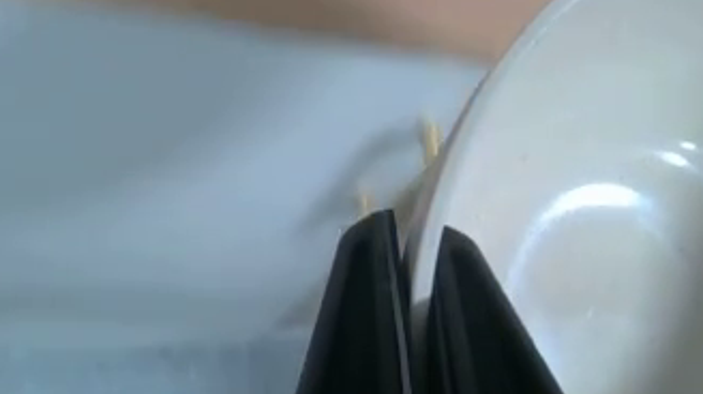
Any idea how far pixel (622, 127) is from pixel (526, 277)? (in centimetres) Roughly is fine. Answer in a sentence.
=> The direct distance between pixel (622, 127) and pixel (526, 277) works out to 4 cm.
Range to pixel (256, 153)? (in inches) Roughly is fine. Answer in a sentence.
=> Pixel (256, 153) has a depth from the camera of 13 in.
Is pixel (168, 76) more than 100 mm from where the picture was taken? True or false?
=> true
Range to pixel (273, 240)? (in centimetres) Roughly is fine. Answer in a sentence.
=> The z-distance from the camera to pixel (273, 240) is 47 cm.
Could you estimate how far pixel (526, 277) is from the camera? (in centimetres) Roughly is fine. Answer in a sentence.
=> Looking through the camera, pixel (526, 277) is about 15 cm away.
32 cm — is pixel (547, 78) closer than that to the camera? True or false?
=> true
